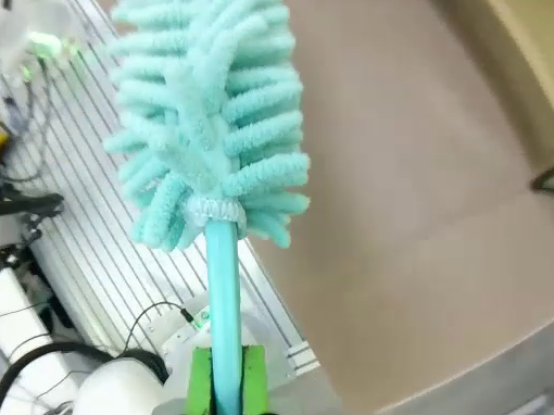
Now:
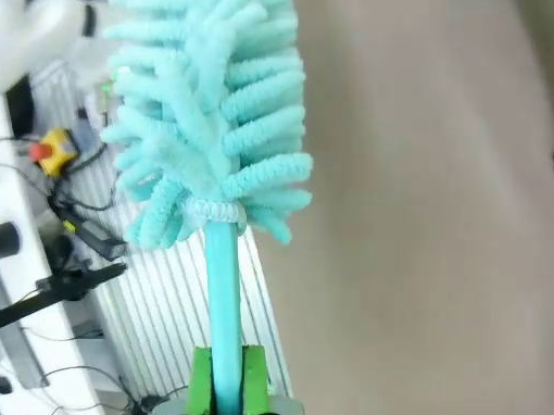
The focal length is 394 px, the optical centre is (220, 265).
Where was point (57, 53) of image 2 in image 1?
out of view
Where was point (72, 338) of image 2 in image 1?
[29, 306]
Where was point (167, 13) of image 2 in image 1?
moved
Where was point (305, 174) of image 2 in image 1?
moved
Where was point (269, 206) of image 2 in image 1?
moved
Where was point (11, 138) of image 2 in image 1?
out of view
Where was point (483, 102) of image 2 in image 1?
out of view
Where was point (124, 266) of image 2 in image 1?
[64, 198]
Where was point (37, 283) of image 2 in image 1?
out of view
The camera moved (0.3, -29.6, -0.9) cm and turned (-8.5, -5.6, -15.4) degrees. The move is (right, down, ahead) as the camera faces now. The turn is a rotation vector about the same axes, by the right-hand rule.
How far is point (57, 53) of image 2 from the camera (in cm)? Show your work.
Same point in image 1: out of view, so can't triangulate
Depth by eye ≈ 49.8 cm
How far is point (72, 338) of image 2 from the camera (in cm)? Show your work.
Same point in image 1: (29, 306)
Lens distortion: too large to triangulate
Depth by eye ≈ 83.1 cm
